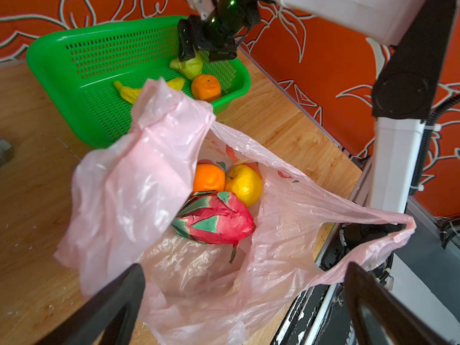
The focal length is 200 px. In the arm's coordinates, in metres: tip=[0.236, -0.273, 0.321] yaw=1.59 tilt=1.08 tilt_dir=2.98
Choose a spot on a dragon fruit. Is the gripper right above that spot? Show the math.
Dragon fruit: pixel (213, 219)
Going straight down, the gripper lands at: (181, 292)
Offset right in the image: about 0.028 m
Offset up in the image: about 0.094 m
Image right, in the arm's axes = (cos(yaw), sin(yaw)) = (cos(1.59), sin(1.59)) = (-0.019, 1.000)
Image up, in the arm's axes = (-sin(yaw), cos(yaw)) = (-1.000, -0.019)
Move = offset right * image right + offset up * image up = 0.028 * (-0.019, 1.000) + 0.094 * (-1.000, -0.019) = (-0.095, 0.026) m
New position = tip + move = (0.236, -0.273) + (-0.095, 0.026) = (0.141, -0.247) m
Length of the move = sqrt((-0.095)^2 + 0.026^2) = 0.098 m
Lined up (within 0.02 m)? 0.098 >= 0.02, so no
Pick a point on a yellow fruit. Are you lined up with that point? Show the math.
Yellow fruit: pixel (243, 184)
Going straight down, the gripper lands at: (181, 292)
Offset right in the image: about 0.083 m
Offset up in the image: about 0.167 m
Image right, in the arm's axes = (cos(yaw), sin(yaw)) = (cos(1.59), sin(1.59)) = (-0.019, 1.000)
Image up, in the arm's axes = (-sin(yaw), cos(yaw)) = (-1.000, -0.019)
Move = offset right * image right + offset up * image up = 0.083 * (-0.019, 1.000) + 0.167 * (-1.000, -0.019) = (-0.169, 0.080) m
New position = tip + move = (0.236, -0.273) + (-0.169, 0.080) = (0.067, -0.193) m
Length of the move = sqrt((-0.169)^2 + 0.080^2) = 0.187 m
Lined up (within 0.02 m)? 0.187 >= 0.02, so no
